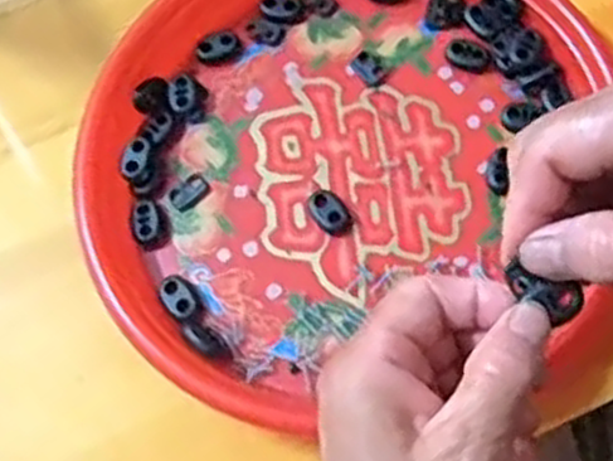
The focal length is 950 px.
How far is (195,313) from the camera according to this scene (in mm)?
416

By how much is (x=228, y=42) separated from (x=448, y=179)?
12.6 cm

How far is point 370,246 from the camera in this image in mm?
419

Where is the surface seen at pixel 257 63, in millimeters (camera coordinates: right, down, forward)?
(-22, -80, 460)

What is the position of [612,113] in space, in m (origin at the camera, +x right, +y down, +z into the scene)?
(0.088, -0.033, 0.265)

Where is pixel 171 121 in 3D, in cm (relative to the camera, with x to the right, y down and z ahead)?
(-6.1, -5.0, 44.7)

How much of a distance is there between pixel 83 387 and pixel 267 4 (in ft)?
0.65

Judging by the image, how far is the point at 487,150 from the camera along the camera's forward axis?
0.43 metres

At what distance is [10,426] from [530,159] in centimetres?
24.6

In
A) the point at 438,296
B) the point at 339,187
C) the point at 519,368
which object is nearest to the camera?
the point at 519,368

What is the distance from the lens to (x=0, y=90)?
0.47 metres

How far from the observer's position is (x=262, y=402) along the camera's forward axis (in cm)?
37.7

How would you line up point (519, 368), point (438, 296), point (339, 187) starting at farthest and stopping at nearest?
point (339, 187) → point (438, 296) → point (519, 368)

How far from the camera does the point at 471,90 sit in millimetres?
443

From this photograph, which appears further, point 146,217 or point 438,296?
point 146,217

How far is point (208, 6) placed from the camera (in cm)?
45.6

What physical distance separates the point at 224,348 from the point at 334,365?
0.13 meters

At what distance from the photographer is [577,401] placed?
1.290 feet

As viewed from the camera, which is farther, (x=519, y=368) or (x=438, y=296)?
(x=438, y=296)

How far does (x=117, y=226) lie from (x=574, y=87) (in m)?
0.21

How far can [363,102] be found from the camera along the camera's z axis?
446 mm

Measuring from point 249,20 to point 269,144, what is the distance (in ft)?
0.21

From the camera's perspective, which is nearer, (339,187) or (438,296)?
(438,296)
